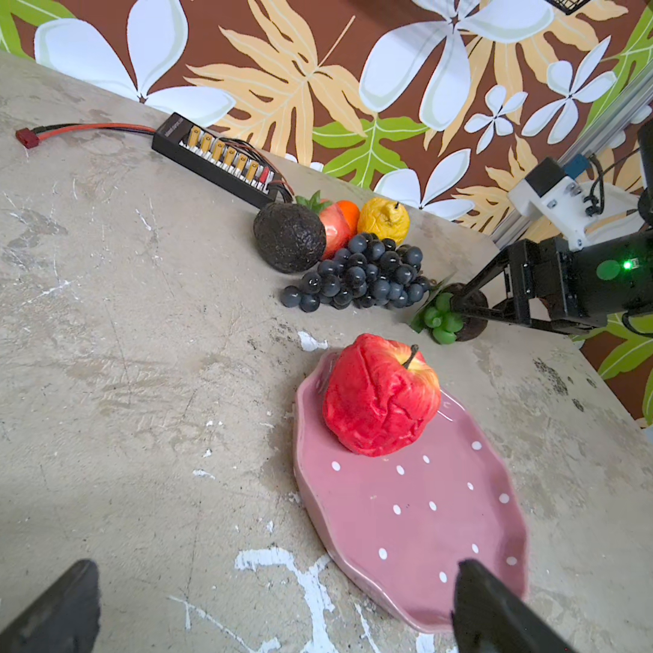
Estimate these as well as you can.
Suppose a radar at the camera lens pinged once. Would the echo off the dark fruit @ (286, 226) arrive after the echo off the red apple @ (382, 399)?
yes
Starting a slow upward pan at the bottom of the picture, which would a viewer see before the other: the dark fruit @ (286, 226) or the red apple?
the red apple
Would the dark fruit @ (286, 226) take up more of the picture if it were relocated to the red apple's position?
yes
Swiping the red apple toward the gripper: right or left, from the camera's view?
left
Printing this photo line by line beginning at the top, would the dark fruit @ (286, 226) start printing earlier than the red apple?
yes
